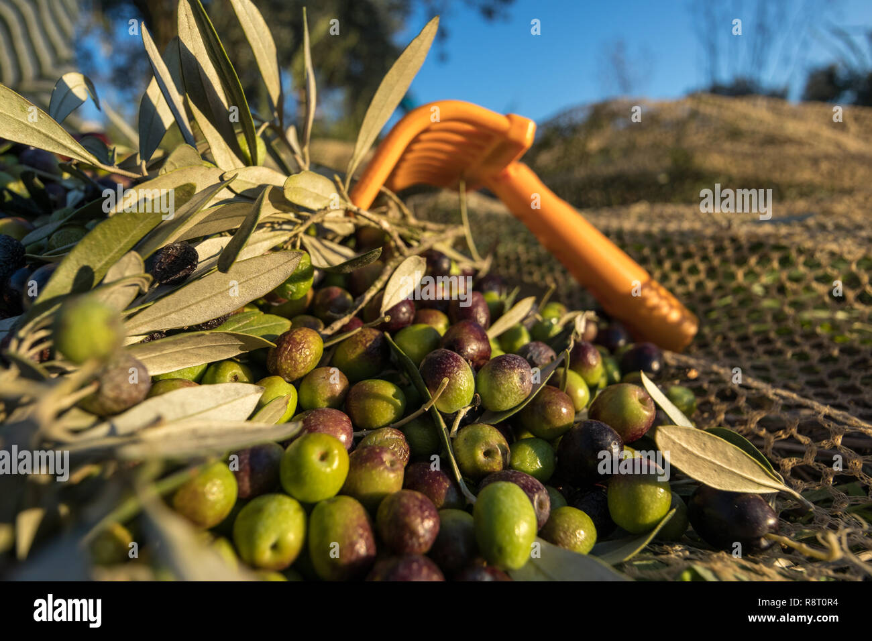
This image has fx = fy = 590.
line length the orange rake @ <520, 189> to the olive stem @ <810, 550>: 17 cm
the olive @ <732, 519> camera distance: 15 cm
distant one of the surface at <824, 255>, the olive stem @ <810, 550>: the surface at <824, 255>
